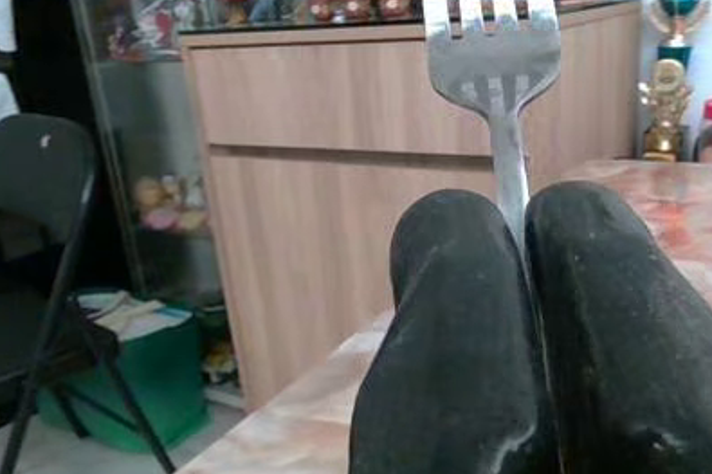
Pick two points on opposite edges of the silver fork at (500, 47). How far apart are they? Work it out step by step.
Real size ≈ 2.2 cm
Edges: (427, 55), (560, 42)
Size in the image = √((560 - 427)² + (55 - 42)²) = 134 px
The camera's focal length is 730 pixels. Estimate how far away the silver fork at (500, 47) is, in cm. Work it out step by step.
Distance from the camera = focal length · real size / size in the image = 730 · 2.2 / 134 = 12.0 cm
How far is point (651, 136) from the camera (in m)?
1.307
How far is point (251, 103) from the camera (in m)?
1.102
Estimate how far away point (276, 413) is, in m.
0.389
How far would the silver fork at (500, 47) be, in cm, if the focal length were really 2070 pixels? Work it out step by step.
Distance from the camera = focal length · real size / size in the image = 2070 · 2.2 / 134 = 34.0 cm
